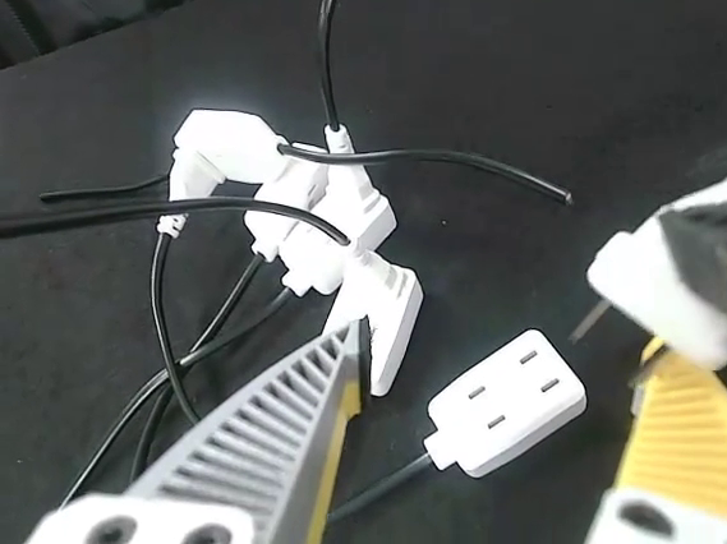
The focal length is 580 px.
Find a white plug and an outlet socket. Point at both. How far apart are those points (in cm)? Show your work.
White plug: at (654, 295), depth ≈ 10.4 cm
Outlet socket: at (505, 405), depth ≈ 20.1 cm
Gap across the image ≈ 4.9 cm
Depth gap = 20.1 − 10.4 = 9.7 cm
Straight-line distance = √(gap across the image² + depth gap²) = √(4.9² + 9.7²) = 10.9 cm
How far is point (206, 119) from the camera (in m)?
0.260
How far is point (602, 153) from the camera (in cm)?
27.3
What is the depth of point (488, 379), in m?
0.207
